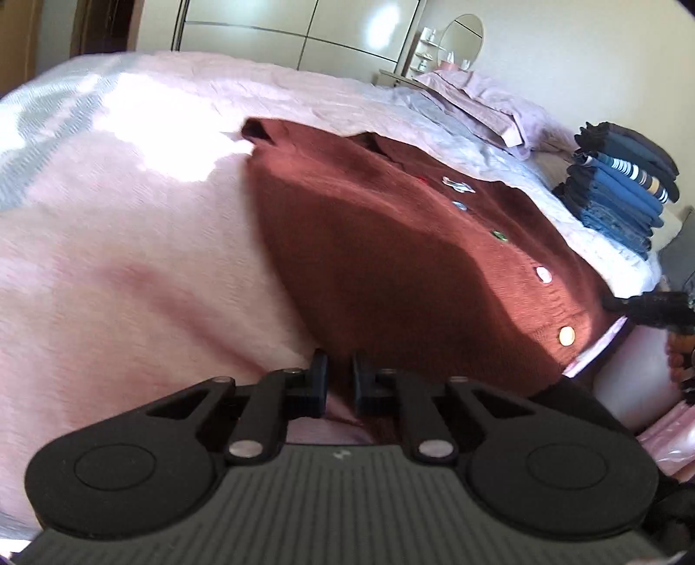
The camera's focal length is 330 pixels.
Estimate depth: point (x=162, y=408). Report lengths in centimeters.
about 7.4 cm
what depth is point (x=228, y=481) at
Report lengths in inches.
about 2.0 in
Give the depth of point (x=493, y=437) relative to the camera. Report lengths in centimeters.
about 6.0 cm
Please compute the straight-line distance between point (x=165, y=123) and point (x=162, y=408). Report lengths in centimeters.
about 48.7 cm
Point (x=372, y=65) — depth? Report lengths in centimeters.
about 213.4 cm
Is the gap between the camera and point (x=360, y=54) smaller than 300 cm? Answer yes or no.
yes
